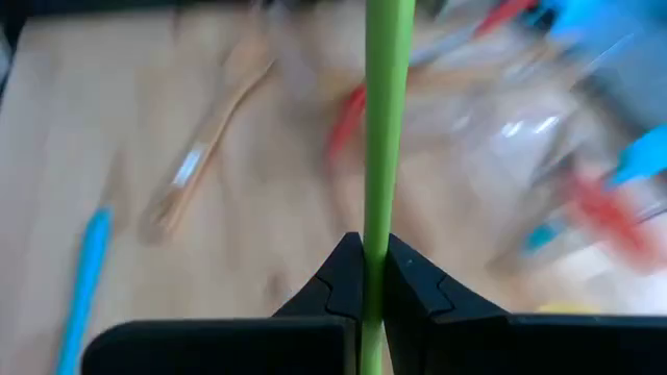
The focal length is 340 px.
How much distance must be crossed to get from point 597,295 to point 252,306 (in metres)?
0.324

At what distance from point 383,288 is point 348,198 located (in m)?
0.260

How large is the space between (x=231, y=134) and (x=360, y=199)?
0.525 ft

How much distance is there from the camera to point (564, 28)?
551mm

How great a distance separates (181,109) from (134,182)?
0.103m

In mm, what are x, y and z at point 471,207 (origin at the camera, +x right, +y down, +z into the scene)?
(140, 22, 357)

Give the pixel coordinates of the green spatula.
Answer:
(381, 115)

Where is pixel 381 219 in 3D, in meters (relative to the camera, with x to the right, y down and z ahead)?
(0.010, 0.008, 0.083)

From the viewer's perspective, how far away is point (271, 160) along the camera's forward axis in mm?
362

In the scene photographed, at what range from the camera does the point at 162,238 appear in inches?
12.08

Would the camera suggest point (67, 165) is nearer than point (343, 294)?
No

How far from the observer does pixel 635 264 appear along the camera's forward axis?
0.342m

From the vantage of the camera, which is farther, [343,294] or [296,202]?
[296,202]

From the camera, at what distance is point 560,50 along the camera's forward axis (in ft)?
1.705

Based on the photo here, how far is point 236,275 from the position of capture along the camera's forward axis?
29.6 cm

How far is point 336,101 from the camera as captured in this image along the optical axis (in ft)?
1.371

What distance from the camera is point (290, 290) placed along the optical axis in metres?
0.295
